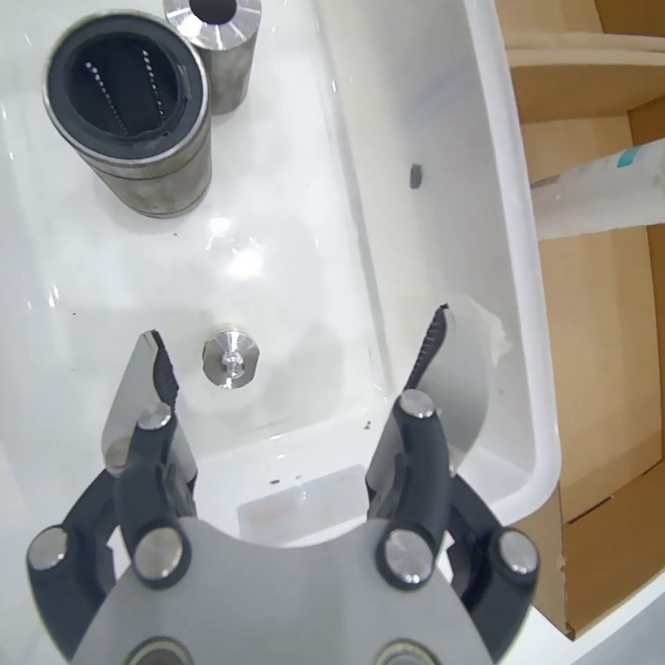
**Question:** Teleop here, how wide is the small silver fitting so I can set the jaws? Tell me briefly.
**Answer:** It's about 2.9 centimeters across.

**Question:** What's the as-the-crow-flies distance from the small silver fitting at pixel [231, 362] to the silver cylinder at pixel [216, 35]? Tell me briefly.
**Answer:** They're about 14.4 centimeters apart.

**Question:** Find the distance between the white bottle at pixel [632, 178] and the black-lined steel bearing sleeve at pixel [131, 145]. Tell me briefly.
**Answer:** Around 21.4 centimeters, point to point.

